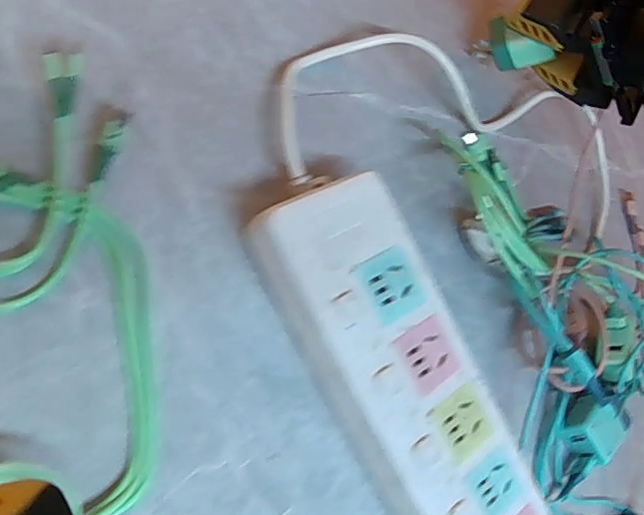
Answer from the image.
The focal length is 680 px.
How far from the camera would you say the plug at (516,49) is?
approximately 45.1 cm
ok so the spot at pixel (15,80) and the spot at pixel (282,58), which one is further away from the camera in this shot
the spot at pixel (282,58)
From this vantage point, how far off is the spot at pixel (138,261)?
approximately 31.0 cm
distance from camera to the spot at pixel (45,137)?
approximately 30.0 cm
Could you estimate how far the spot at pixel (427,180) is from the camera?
approximately 42.7 cm
